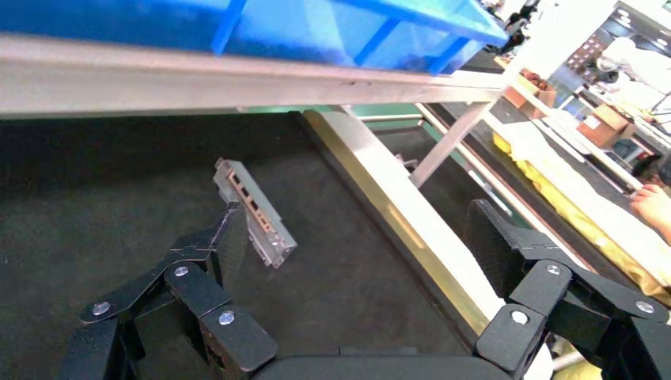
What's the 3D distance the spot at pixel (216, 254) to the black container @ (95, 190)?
Around 26.7 centimeters
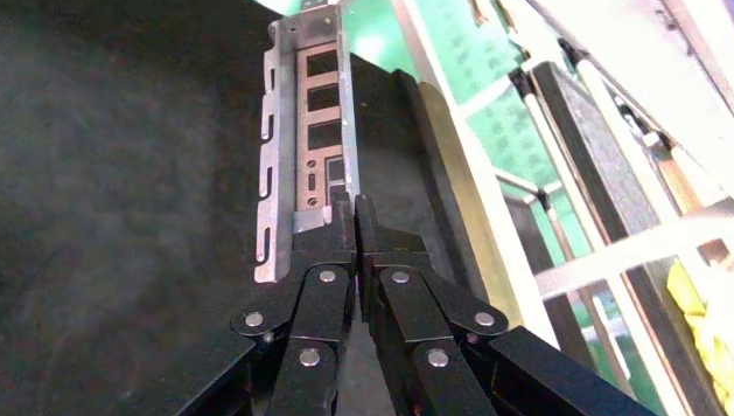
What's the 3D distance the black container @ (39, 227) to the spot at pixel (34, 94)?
Around 5.4 centimeters
